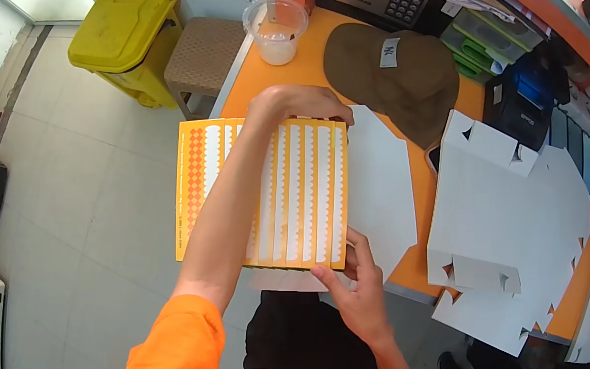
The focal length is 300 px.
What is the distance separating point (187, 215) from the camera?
33.5 cm

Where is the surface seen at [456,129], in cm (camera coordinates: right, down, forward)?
(26.5, -9.2, 43.6)

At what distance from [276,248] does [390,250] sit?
0.651 feet

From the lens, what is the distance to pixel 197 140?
0.345m

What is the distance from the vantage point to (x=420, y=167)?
1.530 feet

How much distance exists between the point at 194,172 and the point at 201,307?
0.540ft

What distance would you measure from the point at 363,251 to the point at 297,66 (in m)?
0.323

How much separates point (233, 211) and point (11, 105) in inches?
90.03

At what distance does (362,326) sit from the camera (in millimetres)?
296

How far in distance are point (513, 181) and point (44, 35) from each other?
266.5 centimetres

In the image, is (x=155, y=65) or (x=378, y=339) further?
(x=155, y=65)

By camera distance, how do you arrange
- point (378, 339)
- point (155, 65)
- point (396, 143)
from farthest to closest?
point (155, 65) → point (396, 143) → point (378, 339)

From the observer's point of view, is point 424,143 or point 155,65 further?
point 155,65

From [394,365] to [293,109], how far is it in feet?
1.059

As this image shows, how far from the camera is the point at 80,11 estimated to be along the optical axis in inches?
55.51

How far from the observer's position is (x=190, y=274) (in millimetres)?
266

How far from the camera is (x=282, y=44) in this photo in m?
0.475

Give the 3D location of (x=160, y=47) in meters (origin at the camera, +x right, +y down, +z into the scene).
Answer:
(-0.480, -0.522, 0.961)

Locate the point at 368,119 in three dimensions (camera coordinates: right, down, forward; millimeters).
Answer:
(120, -104, 469)

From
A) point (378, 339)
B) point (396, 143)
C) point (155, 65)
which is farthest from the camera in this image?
point (155, 65)

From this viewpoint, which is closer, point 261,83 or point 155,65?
point 261,83

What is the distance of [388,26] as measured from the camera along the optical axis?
1.563ft

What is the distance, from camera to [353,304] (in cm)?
29.5
